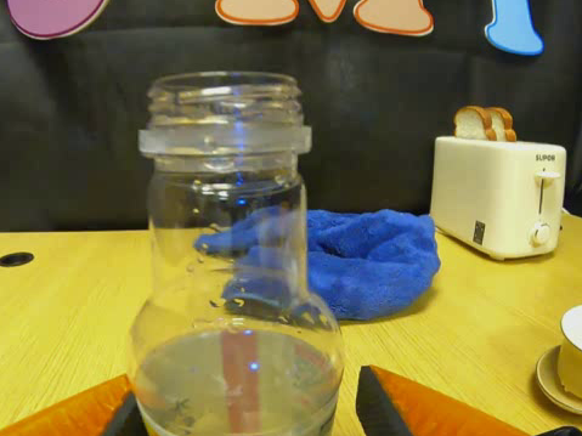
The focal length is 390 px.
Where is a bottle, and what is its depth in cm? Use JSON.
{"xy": [238, 343], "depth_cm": 8.8}
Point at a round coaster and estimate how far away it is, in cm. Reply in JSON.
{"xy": [546, 373], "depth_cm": 17.5}
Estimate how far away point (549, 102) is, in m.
0.57
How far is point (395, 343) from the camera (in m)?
0.27
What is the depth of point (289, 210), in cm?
9.1
